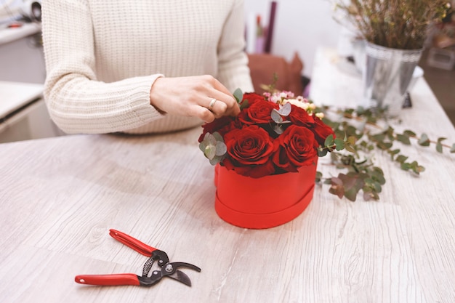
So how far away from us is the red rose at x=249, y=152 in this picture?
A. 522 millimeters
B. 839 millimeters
B
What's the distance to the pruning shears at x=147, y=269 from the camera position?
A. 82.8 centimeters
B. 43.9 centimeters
A
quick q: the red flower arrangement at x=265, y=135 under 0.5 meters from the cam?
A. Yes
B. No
B
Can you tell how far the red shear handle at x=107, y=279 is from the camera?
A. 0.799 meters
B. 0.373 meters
A
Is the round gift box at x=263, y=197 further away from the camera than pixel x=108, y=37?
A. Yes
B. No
B
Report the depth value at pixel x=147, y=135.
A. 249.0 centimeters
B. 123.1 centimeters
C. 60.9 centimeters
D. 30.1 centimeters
B
